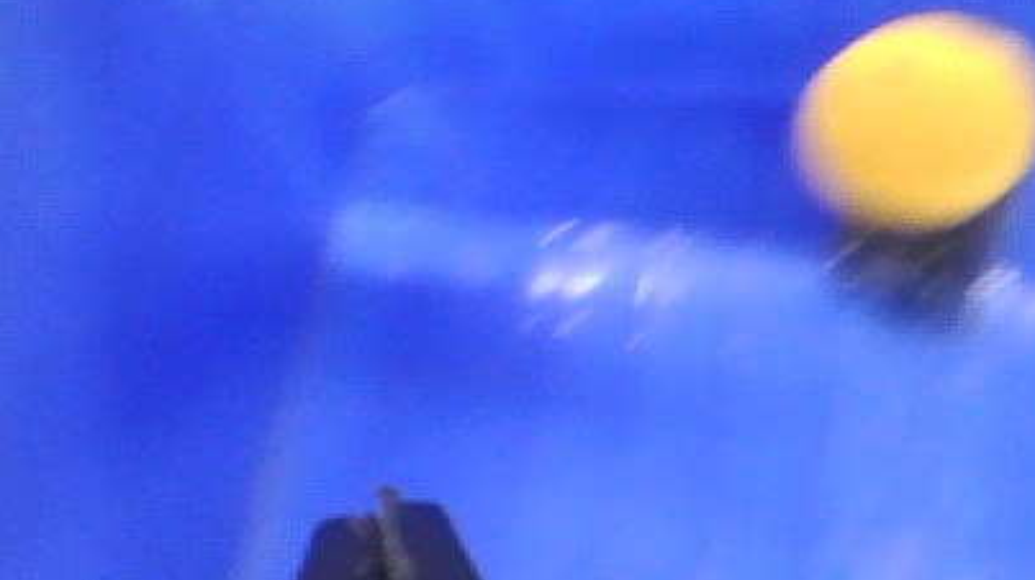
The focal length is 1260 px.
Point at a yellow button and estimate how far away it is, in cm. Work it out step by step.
Location: (923, 119)
Opposite edges: (866, 34), (982, 209)
Apparent size = √((982 − 866)² + (209 − 34)²) = 210 px
True size ≈ 3.9 cm
Depth = focal length × true size / apparent size = 1260 × 3.9 / 210 = 23.4 cm
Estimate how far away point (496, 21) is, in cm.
32.7
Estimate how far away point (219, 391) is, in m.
0.319
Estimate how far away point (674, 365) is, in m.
0.314
